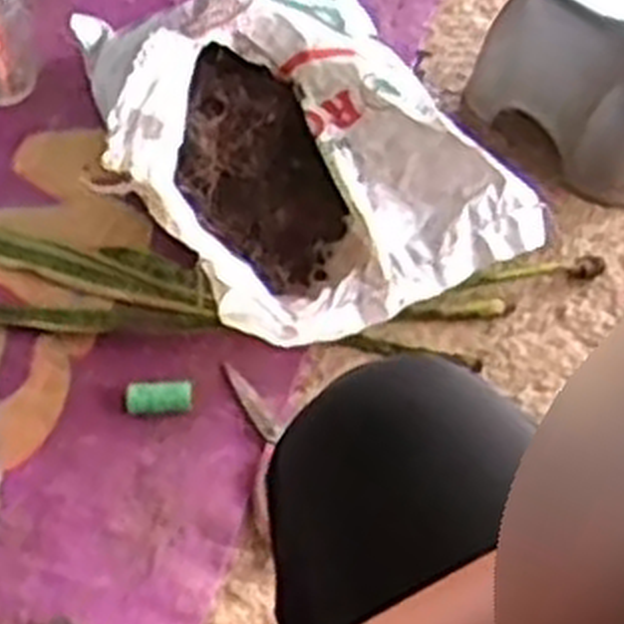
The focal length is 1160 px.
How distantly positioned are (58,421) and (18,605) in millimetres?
151

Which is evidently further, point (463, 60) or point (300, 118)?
point (463, 60)

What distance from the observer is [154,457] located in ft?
3.020

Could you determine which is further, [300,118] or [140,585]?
[300,118]

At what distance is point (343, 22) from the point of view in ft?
3.692

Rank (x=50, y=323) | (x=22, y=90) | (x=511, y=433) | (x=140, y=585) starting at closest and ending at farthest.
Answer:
(x=511, y=433), (x=140, y=585), (x=50, y=323), (x=22, y=90)

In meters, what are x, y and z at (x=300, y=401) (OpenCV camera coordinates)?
(-0.010, 0.072, 0.950)

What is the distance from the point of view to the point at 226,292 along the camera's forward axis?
35.49 inches

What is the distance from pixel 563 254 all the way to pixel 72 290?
44.2 cm

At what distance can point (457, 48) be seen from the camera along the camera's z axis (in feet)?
3.959

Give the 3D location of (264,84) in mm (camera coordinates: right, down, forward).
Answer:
(-44, -208, 1047)

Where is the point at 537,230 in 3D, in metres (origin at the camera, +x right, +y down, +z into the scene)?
(0.193, -0.070, 0.987)

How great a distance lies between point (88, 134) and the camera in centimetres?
108.1

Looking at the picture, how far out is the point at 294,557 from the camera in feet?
1.555

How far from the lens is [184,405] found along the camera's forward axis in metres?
0.938

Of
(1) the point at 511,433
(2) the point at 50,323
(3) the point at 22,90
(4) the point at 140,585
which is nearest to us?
(1) the point at 511,433

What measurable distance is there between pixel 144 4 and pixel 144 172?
47.4 centimetres

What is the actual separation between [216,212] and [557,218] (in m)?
0.314

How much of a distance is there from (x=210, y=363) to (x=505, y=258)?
26.7 centimetres

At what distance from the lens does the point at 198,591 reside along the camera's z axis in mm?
863

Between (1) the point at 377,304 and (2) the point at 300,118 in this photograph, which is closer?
(1) the point at 377,304

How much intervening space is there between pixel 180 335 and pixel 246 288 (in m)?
0.086

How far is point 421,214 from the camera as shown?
3.235 ft
